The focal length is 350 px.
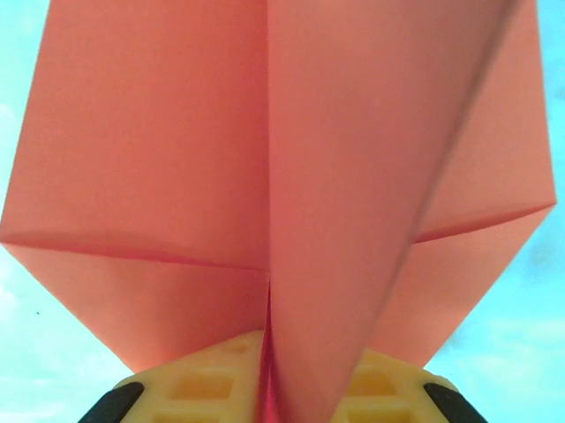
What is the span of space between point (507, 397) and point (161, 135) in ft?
0.368

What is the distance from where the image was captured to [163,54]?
0.227 feet

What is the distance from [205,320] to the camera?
0.284 ft

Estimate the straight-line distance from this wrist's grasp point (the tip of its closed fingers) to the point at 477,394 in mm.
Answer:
55

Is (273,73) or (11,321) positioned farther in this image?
(11,321)

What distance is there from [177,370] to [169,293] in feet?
0.068

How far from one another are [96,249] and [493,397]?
11.1 cm

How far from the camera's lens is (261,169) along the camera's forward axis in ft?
0.253

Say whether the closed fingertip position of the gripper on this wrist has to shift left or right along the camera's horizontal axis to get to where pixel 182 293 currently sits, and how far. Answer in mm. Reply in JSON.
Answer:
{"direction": "left", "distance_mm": 25}

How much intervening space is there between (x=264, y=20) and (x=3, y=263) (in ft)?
0.278

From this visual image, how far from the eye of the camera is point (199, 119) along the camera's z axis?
0.241 feet

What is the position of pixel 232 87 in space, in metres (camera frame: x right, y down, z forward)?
(-0.010, -0.027, 0.072)

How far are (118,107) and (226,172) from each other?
0.085 feet

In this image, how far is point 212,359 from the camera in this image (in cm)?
7.2

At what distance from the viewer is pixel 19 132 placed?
7.3 cm

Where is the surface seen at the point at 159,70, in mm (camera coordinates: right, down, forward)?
(-25, -30, 70)

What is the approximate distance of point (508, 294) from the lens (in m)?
0.084

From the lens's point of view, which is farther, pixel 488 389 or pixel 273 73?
pixel 488 389

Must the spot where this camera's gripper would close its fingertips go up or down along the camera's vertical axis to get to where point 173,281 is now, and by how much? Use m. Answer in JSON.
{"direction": "up", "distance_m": 0.019}

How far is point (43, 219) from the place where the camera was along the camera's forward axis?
0.256 ft

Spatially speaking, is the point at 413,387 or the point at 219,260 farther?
the point at 219,260

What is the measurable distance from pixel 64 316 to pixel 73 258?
0.79 inches

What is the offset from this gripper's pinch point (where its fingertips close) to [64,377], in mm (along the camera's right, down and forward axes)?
(-62, 11, 4)

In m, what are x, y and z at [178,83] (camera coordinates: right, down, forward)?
(-0.021, -0.027, 0.071)

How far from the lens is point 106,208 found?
78 millimetres
